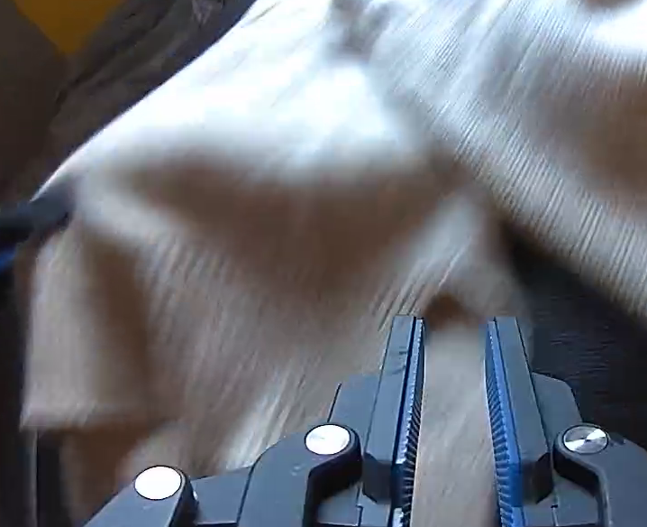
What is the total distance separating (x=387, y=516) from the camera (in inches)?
3.03

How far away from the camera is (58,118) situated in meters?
1.090

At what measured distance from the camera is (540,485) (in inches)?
3.01

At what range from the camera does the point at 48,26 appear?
3.521ft

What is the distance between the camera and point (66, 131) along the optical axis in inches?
41.05

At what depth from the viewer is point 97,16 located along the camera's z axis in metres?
1.050

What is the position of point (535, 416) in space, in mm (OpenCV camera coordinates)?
(35, 27, 87)

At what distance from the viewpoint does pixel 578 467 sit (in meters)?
0.075

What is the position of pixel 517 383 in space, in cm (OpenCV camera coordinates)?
(3.5, 2.3, 9.7)

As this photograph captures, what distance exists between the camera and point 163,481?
0.270 ft

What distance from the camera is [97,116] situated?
968mm
